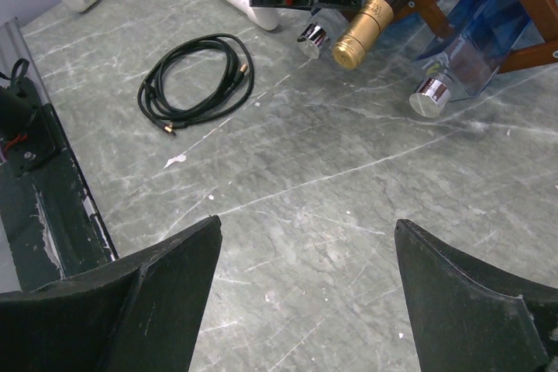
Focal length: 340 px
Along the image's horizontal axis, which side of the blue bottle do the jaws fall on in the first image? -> Left
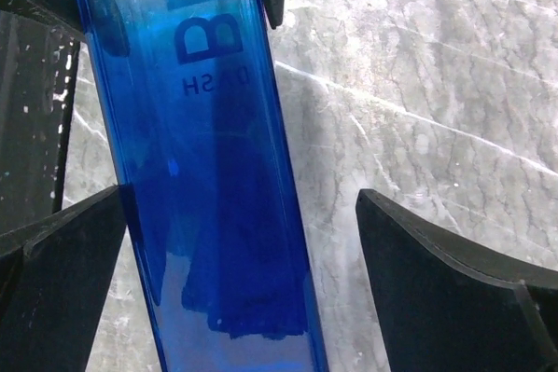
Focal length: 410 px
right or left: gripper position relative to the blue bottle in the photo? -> Right
